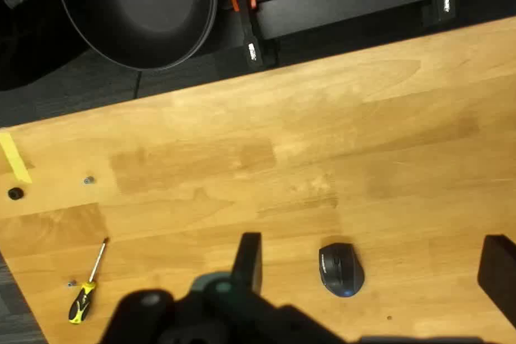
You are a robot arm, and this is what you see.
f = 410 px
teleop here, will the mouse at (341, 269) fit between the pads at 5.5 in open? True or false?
True.
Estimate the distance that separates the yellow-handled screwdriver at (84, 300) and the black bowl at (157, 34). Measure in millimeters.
From the yellow-handled screwdriver at (84, 300) to the black bowl at (157, 34) it is 495 mm.
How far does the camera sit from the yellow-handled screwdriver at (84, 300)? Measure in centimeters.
The camera is separated from the yellow-handled screwdriver at (84, 300) by 75.5 cm.
